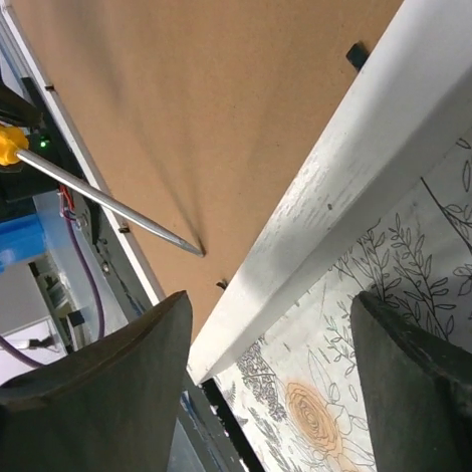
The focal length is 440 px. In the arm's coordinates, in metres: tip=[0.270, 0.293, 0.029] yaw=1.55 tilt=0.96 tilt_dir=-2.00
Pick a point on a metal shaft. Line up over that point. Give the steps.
Metal shaft: pixel (28, 156)
Spot straight below the gripper: (284, 293)
Error right in the image ≈ -0.114 m
Error up in the image ≈ 0.031 m
Image right, in the arm's axes = (cos(yaw), sin(yaw)) = (cos(1.55), sin(1.55)) = (0.021, 1.000)
Image up, in the arm's axes = (-sin(yaw), cos(yaw)) = (-1.000, 0.021)
Move = error right * image right + error up * image up = -0.114 * (0.021, 1.000) + 0.031 * (-1.000, 0.021) = (-0.033, -0.113) m
New position = tip + move = (0.270, 0.293) + (-0.033, -0.113) = (0.237, 0.180) m
Length of the move = sqrt((-0.033)^2 + (-0.113)^2) = 0.118 m
Lined up before the move (within 0.02 m)? 0.118 >= 0.02, so no
